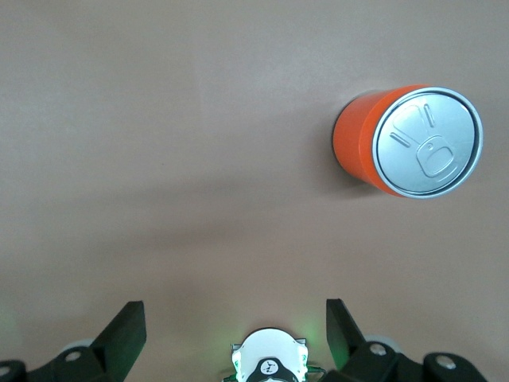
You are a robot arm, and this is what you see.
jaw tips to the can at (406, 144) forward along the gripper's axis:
0.298 m
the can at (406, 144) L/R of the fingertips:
Right
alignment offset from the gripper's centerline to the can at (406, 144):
Right 0.235 m and up 0.096 m
